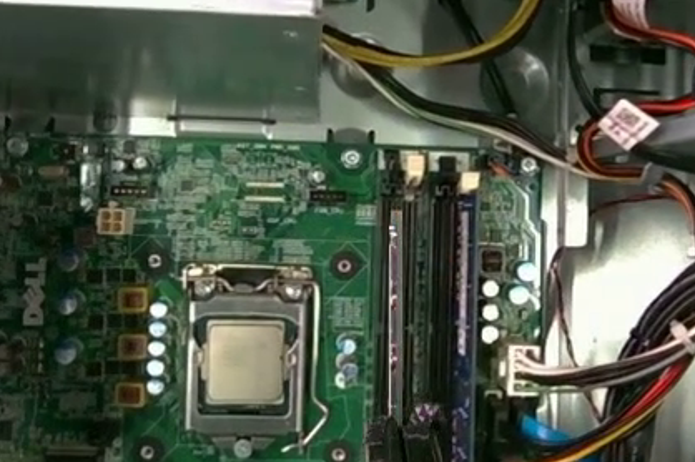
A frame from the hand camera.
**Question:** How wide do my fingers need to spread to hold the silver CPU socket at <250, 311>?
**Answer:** Maybe 4.8 cm.

